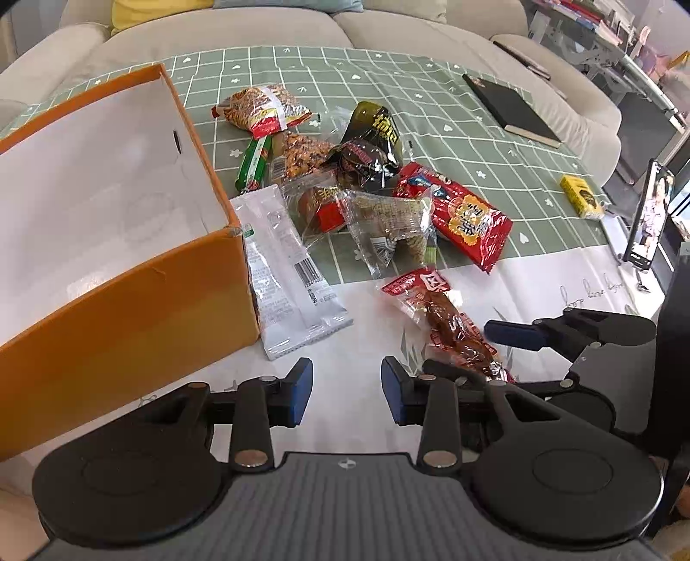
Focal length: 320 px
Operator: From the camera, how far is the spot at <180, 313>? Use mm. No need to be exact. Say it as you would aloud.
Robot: one hundred thirty millimetres
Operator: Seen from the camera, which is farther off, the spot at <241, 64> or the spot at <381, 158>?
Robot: the spot at <241, 64>
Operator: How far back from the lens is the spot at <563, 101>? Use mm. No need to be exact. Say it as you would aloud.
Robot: seven hundred thirteen millimetres
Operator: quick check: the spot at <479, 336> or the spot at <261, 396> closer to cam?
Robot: the spot at <261, 396>
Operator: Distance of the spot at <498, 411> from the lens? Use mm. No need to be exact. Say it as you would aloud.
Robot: seventy-six millimetres
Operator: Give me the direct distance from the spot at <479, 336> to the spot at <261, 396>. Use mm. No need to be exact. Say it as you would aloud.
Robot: one hundred seventy-nine millimetres
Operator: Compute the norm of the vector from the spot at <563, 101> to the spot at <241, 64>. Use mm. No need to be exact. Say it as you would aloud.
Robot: nine hundred thirty-six millimetres
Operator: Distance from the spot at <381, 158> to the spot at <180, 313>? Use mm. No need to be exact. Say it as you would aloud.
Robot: two hundred thirteen millimetres
